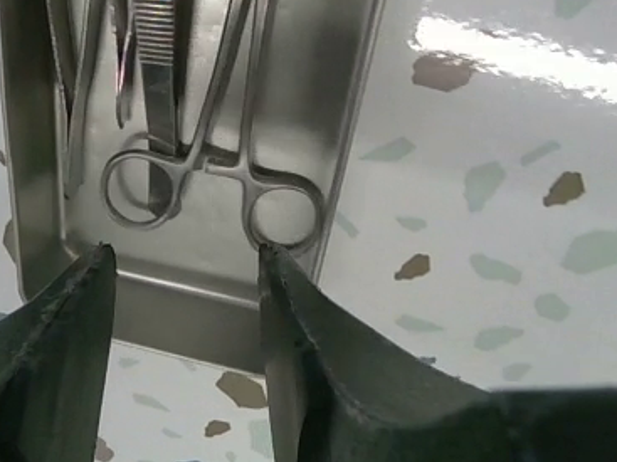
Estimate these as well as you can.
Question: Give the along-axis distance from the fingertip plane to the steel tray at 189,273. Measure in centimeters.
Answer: That'd be 3.3 centimeters.

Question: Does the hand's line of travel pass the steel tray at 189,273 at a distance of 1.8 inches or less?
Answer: Nope

